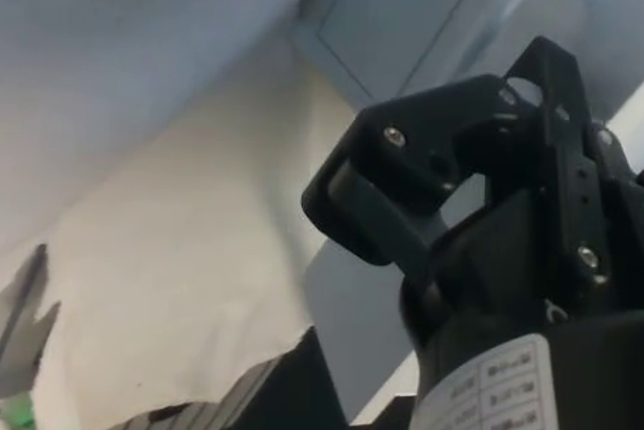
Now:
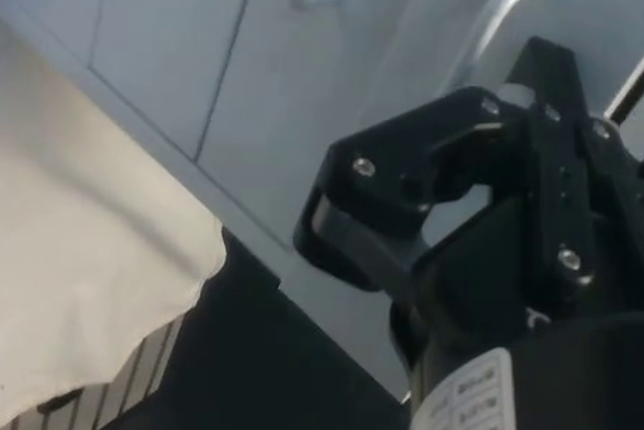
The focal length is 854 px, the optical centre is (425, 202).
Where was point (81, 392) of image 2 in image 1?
[183, 409]
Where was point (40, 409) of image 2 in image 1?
[150, 416]
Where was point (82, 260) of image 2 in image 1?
[244, 281]
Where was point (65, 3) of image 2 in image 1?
[378, 61]
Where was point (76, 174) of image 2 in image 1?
[277, 203]
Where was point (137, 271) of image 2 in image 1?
[273, 303]
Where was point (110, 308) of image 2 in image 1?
[241, 332]
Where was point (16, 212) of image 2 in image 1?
[226, 225]
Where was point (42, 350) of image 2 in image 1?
[181, 358]
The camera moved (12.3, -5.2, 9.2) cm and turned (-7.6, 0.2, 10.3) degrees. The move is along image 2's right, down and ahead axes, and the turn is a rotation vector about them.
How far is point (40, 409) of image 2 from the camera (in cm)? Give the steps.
In image 1: (150, 416)
Lens distortion: small
Without the rotation = (150, 416) rotated by (7.6, -0.2, -10.3) degrees = (186, 344)
Parallax in x = 186 - 40 = 146 px
Pixels from centre = 186 - 425 = -239 px
Depth = (focal length * move right - pixels from centre * move ahead) / parallax = (854 * 12.3 - (-239) * 9.2) / 146 = (10504.2 - (-2198.8)) / 146 = 12703 / 146 = 87.0 cm
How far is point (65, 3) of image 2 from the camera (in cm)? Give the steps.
In image 1: (378, 61)
Lens distortion: small
Without the rotation = (378, 61) rotated by (7.6, -0.2, -10.3) degrees = (338, -47)
Parallax in x = 338 - 65 = 273 px
Pixels from centre = 338 - 425 = -87 px
Depth = (focal length * move right - pixels from centre * move ahead) / parallax = (854 * 12.3 - (-87) * 9.2) / 273 = (10504.2 - (-800.4)) / 273 = 11304.6 / 273 = 41.4 cm
